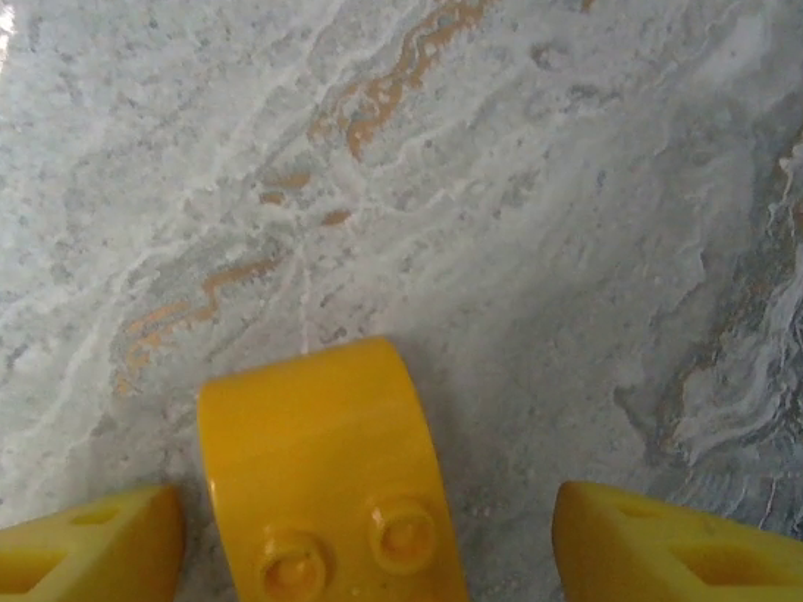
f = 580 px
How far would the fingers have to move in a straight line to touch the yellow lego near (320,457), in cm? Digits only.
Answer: 2.5
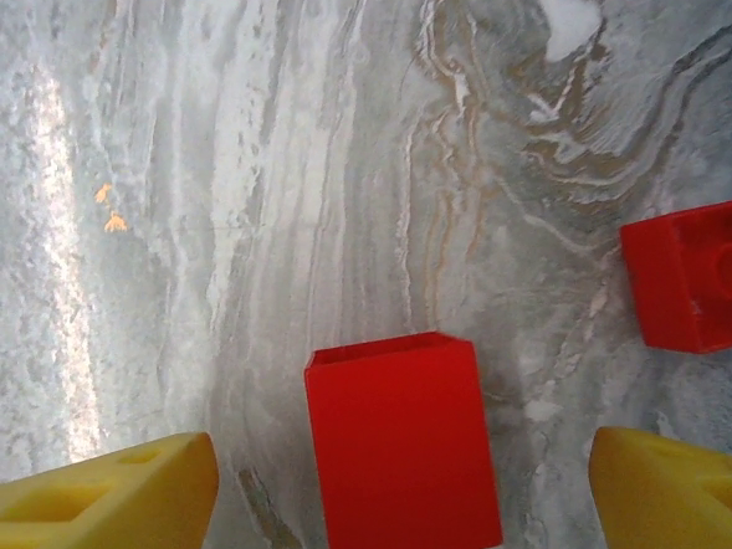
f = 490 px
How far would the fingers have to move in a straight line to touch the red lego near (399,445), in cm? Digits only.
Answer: 0.6
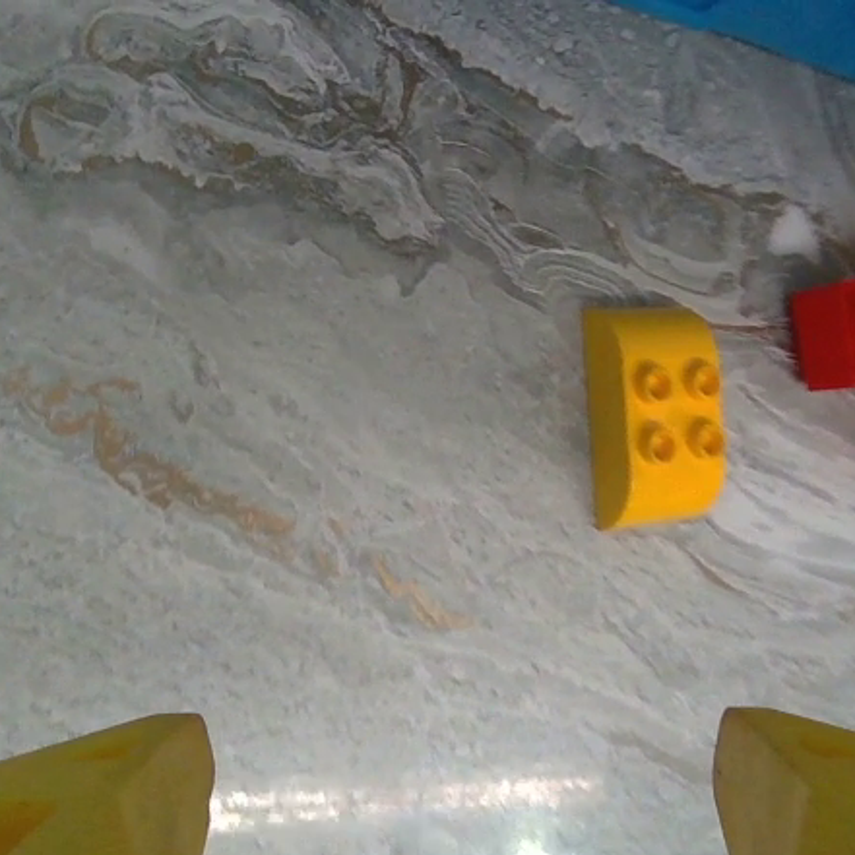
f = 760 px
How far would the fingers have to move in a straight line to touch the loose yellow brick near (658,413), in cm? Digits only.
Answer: 13.2
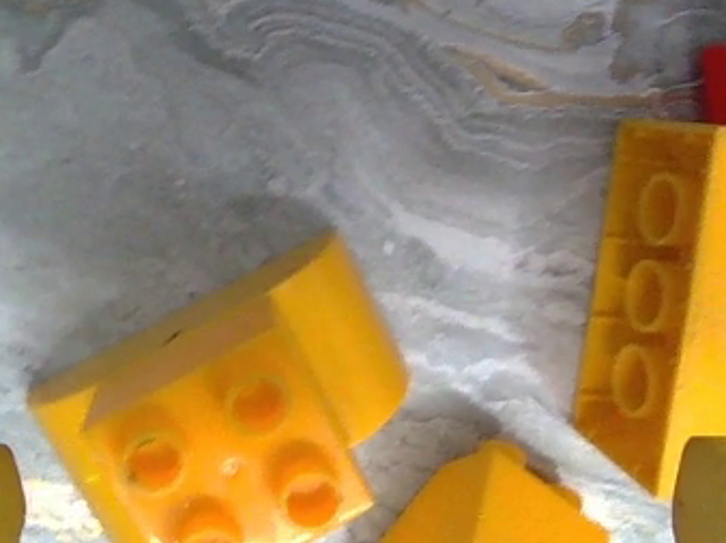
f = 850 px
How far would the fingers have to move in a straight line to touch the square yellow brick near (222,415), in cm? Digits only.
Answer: 3.1
